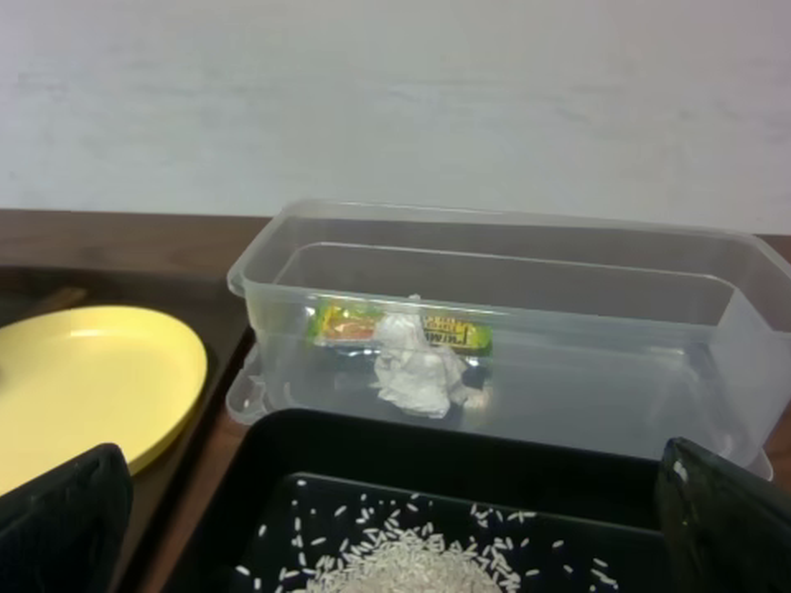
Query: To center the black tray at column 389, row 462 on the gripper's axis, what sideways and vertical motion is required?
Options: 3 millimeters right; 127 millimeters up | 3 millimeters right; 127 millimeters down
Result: 3 millimeters right; 127 millimeters down
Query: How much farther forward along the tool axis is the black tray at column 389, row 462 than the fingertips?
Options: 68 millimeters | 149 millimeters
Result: 149 millimeters
